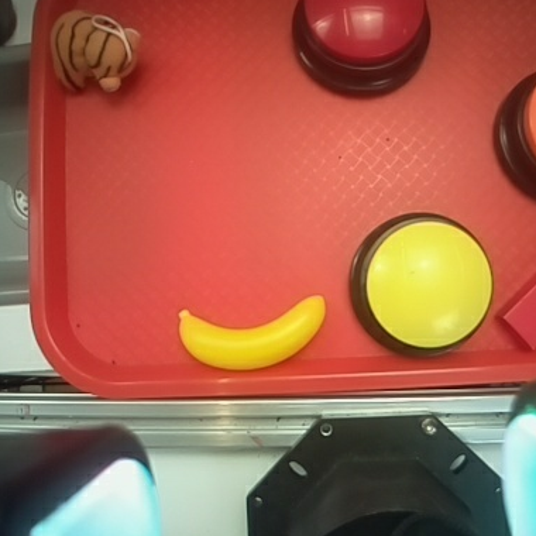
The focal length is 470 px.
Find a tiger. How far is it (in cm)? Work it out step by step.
Location: (90, 45)
Endpoints: (88, 78), (99, 15)
Apparent span = √((99 - 88)² + (78 - 15)²) = 64 px
True span ≈ 3.9 cm
Distance from the camera = focal length · true span / apparent span = 470 · 3.9 / 64 = 28.6 cm
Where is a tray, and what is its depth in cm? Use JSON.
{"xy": [219, 189], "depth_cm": 29.6}
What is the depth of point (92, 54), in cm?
26.5
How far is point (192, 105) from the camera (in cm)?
29.8
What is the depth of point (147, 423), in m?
0.287
